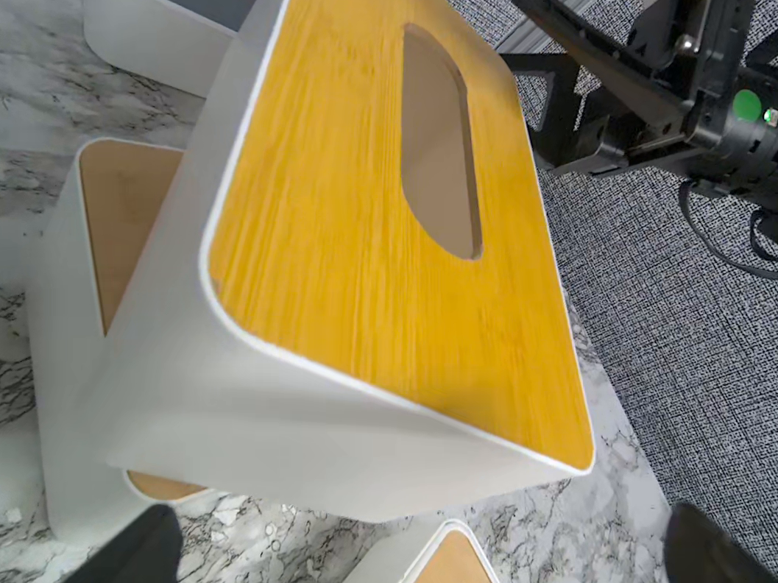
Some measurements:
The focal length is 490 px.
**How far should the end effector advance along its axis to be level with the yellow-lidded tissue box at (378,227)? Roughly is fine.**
2 inches

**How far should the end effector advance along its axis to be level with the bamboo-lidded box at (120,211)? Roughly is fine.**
4 inches

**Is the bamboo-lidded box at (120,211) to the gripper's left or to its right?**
left

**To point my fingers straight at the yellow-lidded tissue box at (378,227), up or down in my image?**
up

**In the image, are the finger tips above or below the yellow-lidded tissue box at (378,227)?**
below

